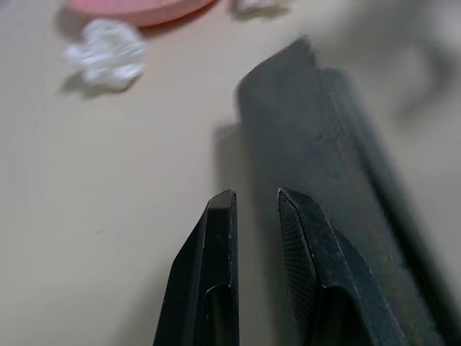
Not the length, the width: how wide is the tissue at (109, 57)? Around 52 mm.
